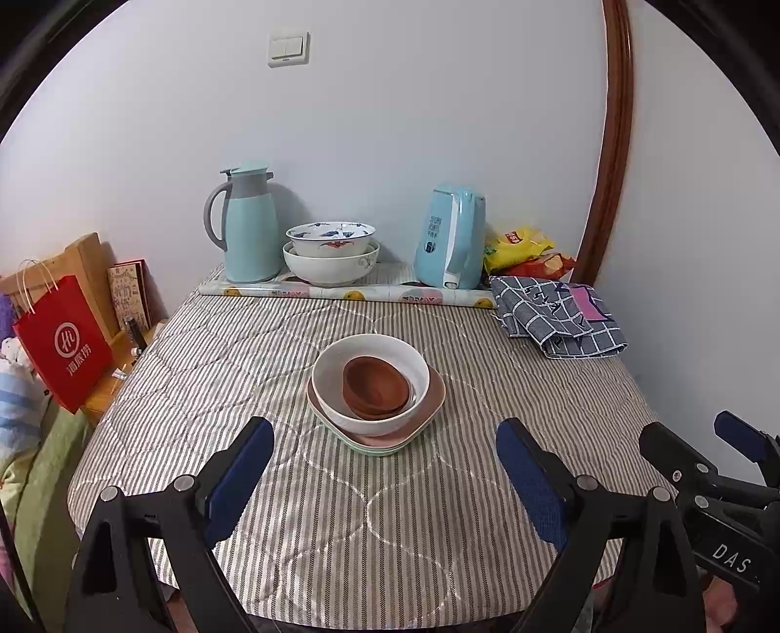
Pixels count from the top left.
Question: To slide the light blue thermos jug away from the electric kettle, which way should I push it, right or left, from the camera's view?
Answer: Left

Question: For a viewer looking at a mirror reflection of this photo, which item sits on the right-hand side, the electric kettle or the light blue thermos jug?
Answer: The light blue thermos jug

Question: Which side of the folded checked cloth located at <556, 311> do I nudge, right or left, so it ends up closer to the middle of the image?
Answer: Right

